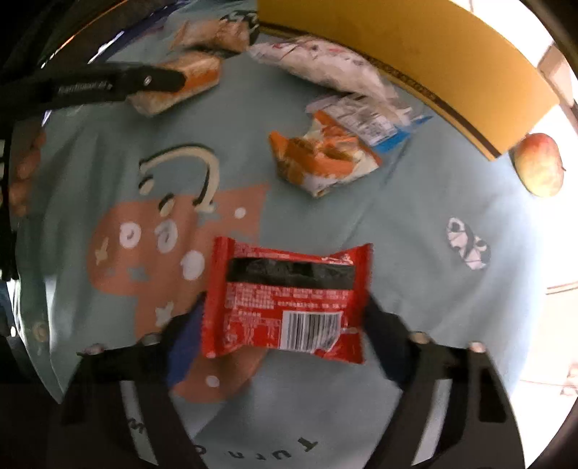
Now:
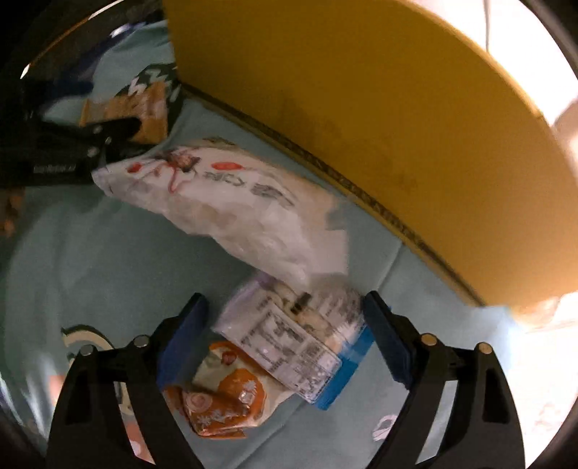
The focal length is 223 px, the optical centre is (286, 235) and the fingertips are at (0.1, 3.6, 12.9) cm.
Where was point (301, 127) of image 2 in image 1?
[351, 33]
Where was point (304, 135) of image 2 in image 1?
[353, 37]
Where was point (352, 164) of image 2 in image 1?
[383, 49]
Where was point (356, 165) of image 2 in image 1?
[385, 49]
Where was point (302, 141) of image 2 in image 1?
[353, 42]
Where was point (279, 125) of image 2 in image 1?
[336, 35]
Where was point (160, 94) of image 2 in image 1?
[244, 28]
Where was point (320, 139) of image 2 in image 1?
[363, 37]
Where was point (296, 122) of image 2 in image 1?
[347, 30]
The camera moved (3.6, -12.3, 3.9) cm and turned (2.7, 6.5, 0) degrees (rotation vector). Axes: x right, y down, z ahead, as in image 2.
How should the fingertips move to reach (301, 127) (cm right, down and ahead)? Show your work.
Same point in image 1: (351, 33)
Lens distortion: too large to triangulate
Estimated depth: about 11.2 cm
Right of the camera: about 0.8 cm
Down from the camera: about -6.0 cm
From the fingertips = (right, down, depth) - fingertips = (0.8, -6.0, 11.2) - (0.1, 3.6, 12.9) = (0.7, -9.6, -1.7) cm
If I closed now, would that point be between the fingertips? no
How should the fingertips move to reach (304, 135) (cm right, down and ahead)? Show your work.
Same point in image 1: (353, 37)
Lens distortion: too large to triangulate
Estimated depth: about 11.5 cm
Right of the camera: about 1.0 cm
Down from the camera: about -5.6 cm
From the fingertips = (right, down, depth) - fingertips = (1.0, -5.6, 11.5) - (0.1, 3.6, 12.9) = (0.9, -9.2, -1.4) cm
If I closed now, would that point be between the fingertips? no
